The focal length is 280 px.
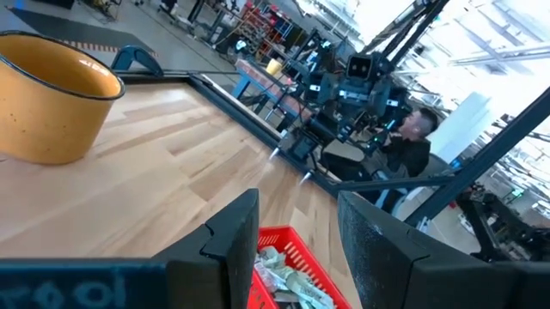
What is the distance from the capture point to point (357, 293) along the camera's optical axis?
0.45 meters

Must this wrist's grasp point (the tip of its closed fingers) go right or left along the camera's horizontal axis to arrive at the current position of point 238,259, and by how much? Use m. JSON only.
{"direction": "left", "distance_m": 0.021}

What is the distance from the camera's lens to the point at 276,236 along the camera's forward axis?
1.191 feet

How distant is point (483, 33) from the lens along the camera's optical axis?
3748mm

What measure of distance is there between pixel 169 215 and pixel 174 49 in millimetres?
3732

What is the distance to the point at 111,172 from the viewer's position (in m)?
0.34

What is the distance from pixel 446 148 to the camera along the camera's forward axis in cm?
329.3

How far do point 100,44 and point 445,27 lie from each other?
4412 millimetres

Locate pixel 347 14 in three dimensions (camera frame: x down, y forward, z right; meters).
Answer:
(-2.105, 4.065, 1.037)

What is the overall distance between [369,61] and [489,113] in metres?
3.54

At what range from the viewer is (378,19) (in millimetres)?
3933

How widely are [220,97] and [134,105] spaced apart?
324 mm

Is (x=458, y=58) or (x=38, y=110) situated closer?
(x=38, y=110)

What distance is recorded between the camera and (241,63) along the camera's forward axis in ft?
5.49

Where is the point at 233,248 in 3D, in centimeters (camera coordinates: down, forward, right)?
(2.3, 7.1, -1.1)

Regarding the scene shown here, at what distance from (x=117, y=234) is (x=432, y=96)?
478.5cm

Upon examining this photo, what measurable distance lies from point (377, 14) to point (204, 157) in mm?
4269

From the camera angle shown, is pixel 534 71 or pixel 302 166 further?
pixel 534 71

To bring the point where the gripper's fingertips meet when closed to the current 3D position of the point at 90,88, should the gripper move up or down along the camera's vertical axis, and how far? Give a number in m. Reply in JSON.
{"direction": "up", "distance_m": 0.099}

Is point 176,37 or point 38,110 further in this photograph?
point 176,37

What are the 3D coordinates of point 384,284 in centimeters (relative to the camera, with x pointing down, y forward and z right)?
(3.4, 7.3, 2.9)

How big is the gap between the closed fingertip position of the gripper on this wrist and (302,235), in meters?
0.40

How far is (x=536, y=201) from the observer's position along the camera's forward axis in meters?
3.40

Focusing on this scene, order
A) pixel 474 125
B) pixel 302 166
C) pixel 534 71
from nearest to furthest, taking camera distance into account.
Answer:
pixel 302 166
pixel 474 125
pixel 534 71

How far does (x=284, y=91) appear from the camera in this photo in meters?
1.74

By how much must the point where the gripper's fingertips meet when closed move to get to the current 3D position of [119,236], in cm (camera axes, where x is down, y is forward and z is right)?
(6.0, 16.5, -16.7)

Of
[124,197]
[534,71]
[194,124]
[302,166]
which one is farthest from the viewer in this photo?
[534,71]
